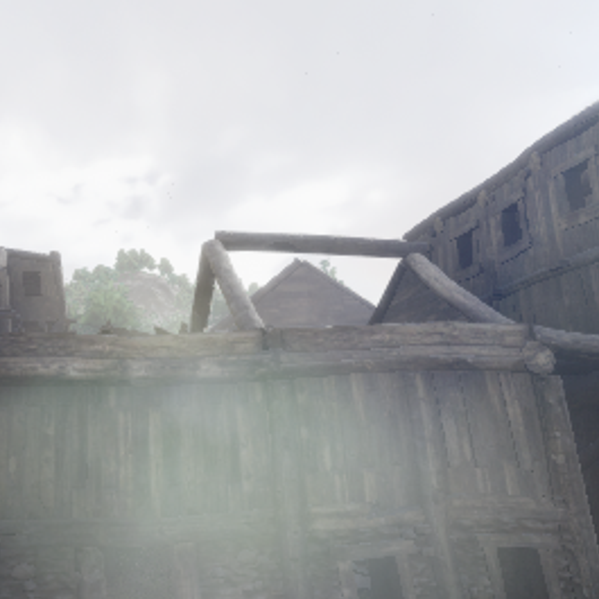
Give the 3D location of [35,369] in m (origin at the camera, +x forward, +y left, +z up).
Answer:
(10.66, 4.13, -1.11)

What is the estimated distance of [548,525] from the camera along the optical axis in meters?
12.5

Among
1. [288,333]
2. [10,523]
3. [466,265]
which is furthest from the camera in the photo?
[466,265]

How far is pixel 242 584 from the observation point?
10790 millimetres

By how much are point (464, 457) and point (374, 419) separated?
1.65 meters

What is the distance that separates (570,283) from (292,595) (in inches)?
372

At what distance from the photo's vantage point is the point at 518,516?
12.3 m

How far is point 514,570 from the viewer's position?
1385 centimetres

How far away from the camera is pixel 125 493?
1068 cm

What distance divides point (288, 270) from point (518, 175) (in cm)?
1521

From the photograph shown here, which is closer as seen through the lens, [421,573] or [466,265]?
[421,573]

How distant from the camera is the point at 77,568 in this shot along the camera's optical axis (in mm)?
10150

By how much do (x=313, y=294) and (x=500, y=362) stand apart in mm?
20027

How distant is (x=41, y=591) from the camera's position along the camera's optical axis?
392 inches

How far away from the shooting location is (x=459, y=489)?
12231mm

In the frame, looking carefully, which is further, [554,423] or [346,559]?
[554,423]

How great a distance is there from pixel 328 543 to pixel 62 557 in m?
4.15

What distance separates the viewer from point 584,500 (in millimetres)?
12643

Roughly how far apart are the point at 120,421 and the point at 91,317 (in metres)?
37.7

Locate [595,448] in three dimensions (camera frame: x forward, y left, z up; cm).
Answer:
(1578, -589, -315)

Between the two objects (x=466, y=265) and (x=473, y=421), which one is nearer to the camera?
(x=473, y=421)

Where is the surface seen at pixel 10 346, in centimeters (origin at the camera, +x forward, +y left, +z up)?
(1073, 455, -77)

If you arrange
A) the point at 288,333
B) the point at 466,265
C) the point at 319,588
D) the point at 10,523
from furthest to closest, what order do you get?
the point at 466,265 → the point at 288,333 → the point at 319,588 → the point at 10,523
